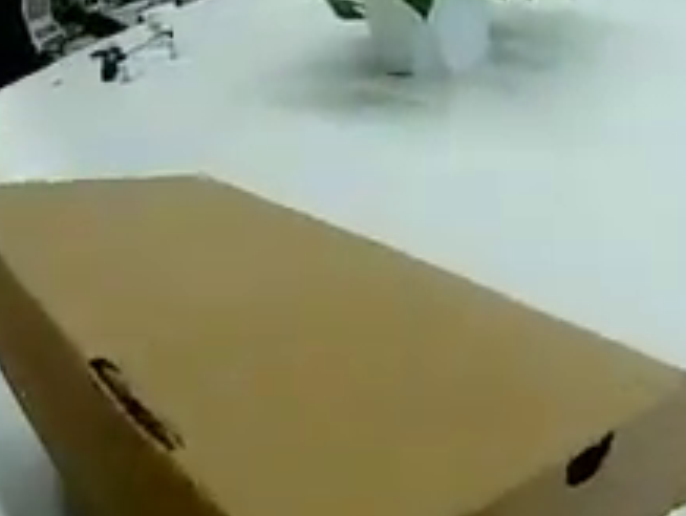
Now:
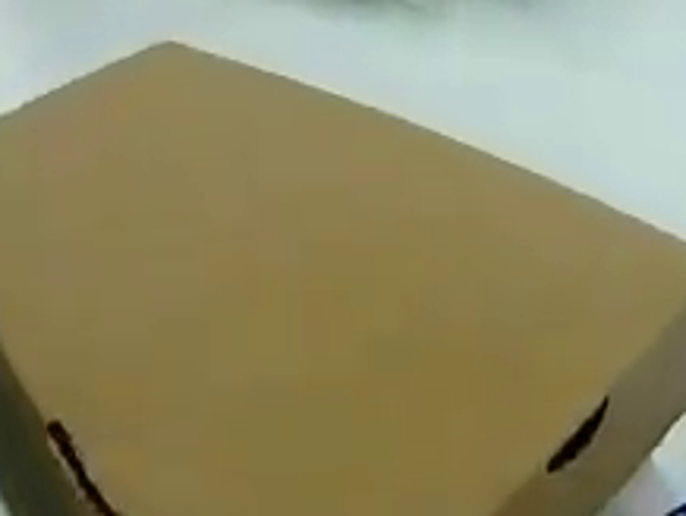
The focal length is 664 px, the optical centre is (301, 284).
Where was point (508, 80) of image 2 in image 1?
[515, 174]
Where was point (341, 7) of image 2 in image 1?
[348, 110]
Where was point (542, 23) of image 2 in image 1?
[544, 109]
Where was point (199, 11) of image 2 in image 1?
[218, 119]
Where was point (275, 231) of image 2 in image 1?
[317, 376]
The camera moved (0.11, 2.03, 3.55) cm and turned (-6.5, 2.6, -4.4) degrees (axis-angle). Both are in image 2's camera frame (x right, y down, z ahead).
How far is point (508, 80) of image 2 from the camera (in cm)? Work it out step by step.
Match in image 1: (515, 174)
Lens distortion: too large to triangulate
Depth by eye ≈ 44.4 cm
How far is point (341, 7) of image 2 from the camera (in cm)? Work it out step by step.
Match in image 1: (348, 110)
Lens distortion: too large to triangulate
Depth by eye ≈ 62.0 cm
